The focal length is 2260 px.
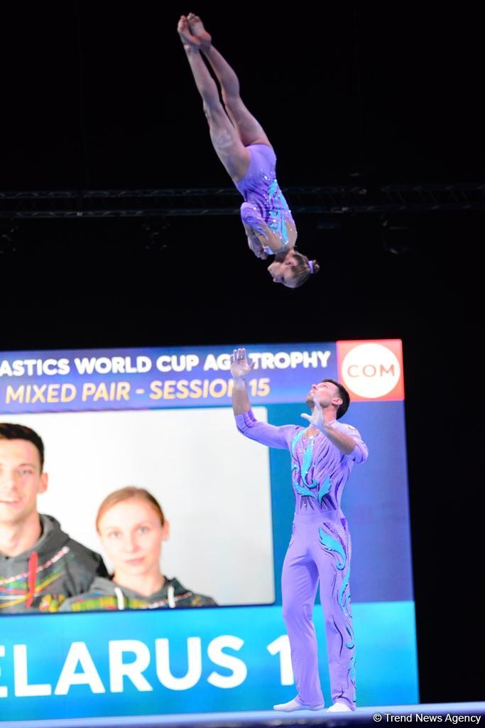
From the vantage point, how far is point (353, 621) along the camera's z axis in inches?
620

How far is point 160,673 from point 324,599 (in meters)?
4.01

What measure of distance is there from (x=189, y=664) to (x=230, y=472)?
1366 mm

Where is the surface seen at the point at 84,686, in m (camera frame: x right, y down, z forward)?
(-1.08, 2.21, 15.48)

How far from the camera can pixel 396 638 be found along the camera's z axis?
15766 millimetres

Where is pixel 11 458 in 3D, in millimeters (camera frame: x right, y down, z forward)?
(-1599, 657, 15625)

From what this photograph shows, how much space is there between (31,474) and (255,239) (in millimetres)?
5321

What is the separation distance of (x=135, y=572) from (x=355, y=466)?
1.75m

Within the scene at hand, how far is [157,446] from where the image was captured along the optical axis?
15.8m

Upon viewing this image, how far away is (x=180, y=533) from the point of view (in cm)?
1569

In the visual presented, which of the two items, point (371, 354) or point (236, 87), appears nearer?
point (236, 87)

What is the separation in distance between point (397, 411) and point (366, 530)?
89cm

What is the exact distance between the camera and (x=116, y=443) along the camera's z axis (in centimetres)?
1581

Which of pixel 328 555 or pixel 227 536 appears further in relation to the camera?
pixel 227 536

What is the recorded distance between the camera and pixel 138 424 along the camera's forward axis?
15.9 m

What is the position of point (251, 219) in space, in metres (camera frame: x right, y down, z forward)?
(0.04, -0.68, 10.60)

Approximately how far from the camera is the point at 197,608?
15.6 meters

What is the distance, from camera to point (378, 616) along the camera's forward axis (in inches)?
621

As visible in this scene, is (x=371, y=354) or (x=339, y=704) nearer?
(x=339, y=704)

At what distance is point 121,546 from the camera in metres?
15.5

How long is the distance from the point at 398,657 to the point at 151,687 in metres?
1.73
